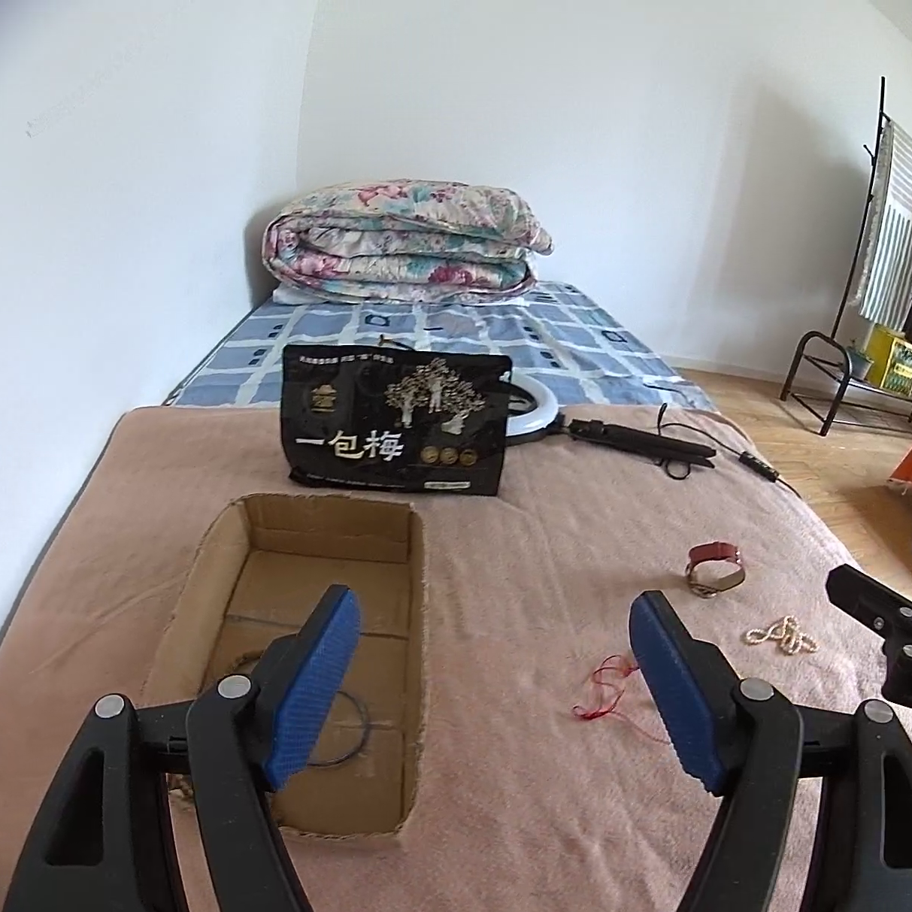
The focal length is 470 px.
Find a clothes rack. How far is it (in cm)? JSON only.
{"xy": [837, 371], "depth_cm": 156.6}
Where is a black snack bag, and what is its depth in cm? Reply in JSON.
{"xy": [365, 415], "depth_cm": 45.5}
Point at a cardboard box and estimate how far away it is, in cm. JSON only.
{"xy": [269, 555], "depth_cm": 38.1}
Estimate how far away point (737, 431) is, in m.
0.74
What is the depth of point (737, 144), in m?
1.35
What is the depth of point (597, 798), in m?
0.25
